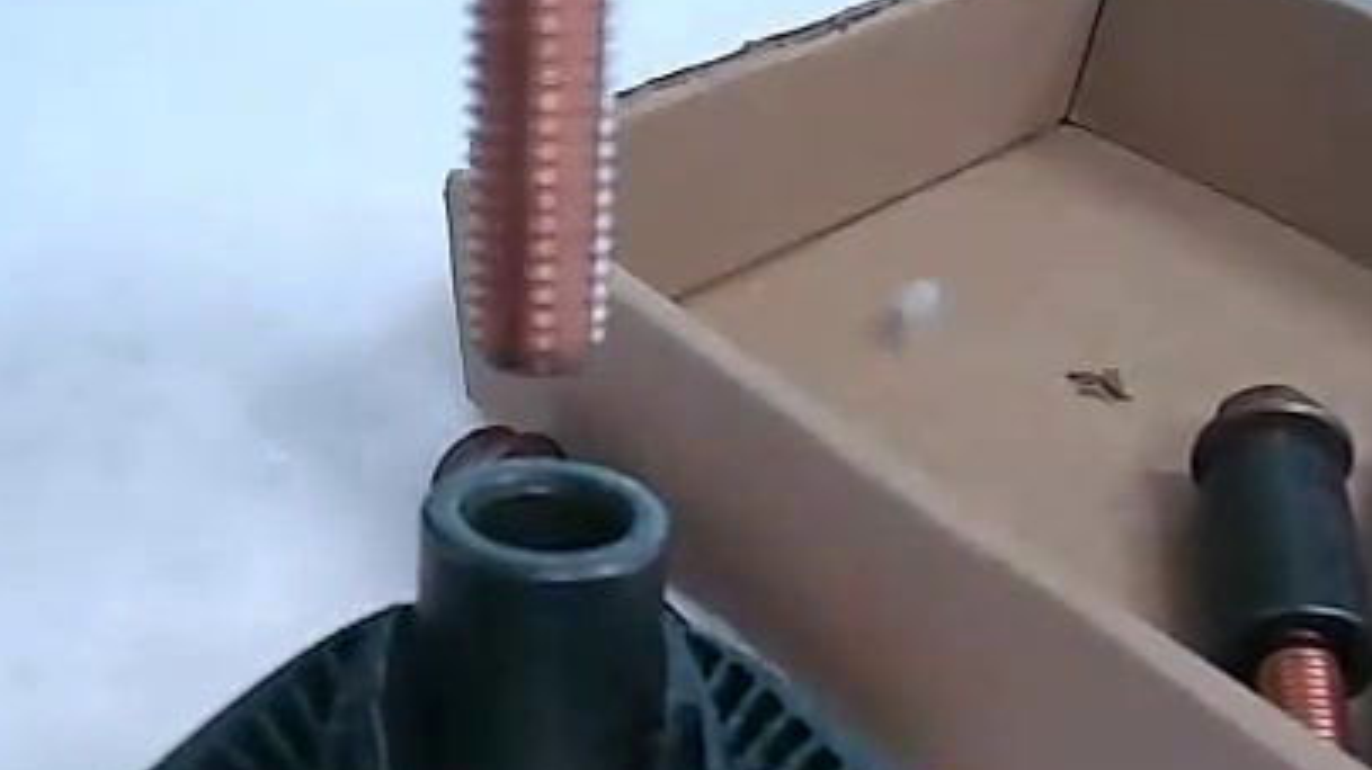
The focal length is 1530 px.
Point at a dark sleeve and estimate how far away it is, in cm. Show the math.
Pixel: (535, 734)
Opposite edges: (408, 696), (668, 708)
Apparent size = √((668 − 408)² + (708 − 696)²) = 260 px
Physical size ≈ 2.1 cm
Distance = focal length × physical size / apparent size = 1530 × 2.1 / 260 = 12.4 cm
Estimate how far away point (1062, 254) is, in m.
0.284
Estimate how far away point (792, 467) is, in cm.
18.6
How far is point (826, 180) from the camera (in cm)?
28.2
